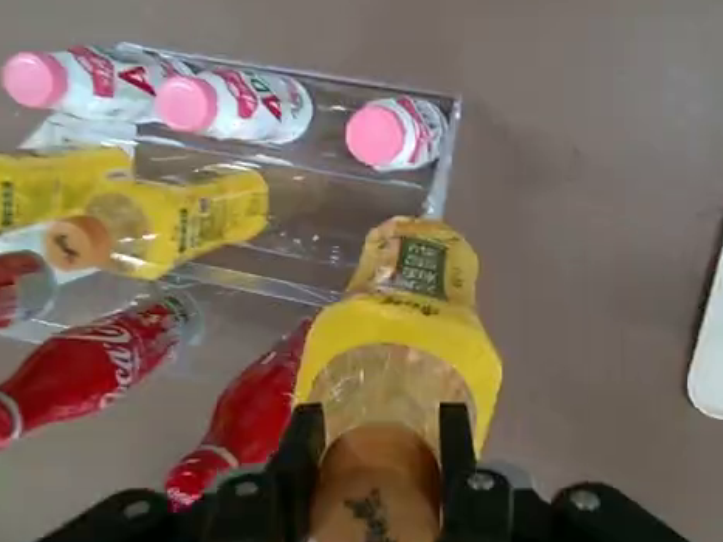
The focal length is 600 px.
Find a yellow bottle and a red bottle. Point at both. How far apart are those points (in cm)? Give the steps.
Yellow bottle: pixel (403, 347), depth ~ 17.2 cm
Red bottle: pixel (85, 366), depth ~ 34.4 cm
Difference in the image plane ~ 19.3 cm
Depth difference = 34.4 - 17.2 = 17.2 cm
Straight-line distance = sqrt(difference in the image plane**2 + depth difference**2) = sqrt(19.3**2 + 17.2**2) = 25.9 cm
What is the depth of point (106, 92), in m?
0.486
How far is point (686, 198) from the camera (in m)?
0.571
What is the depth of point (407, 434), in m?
0.141
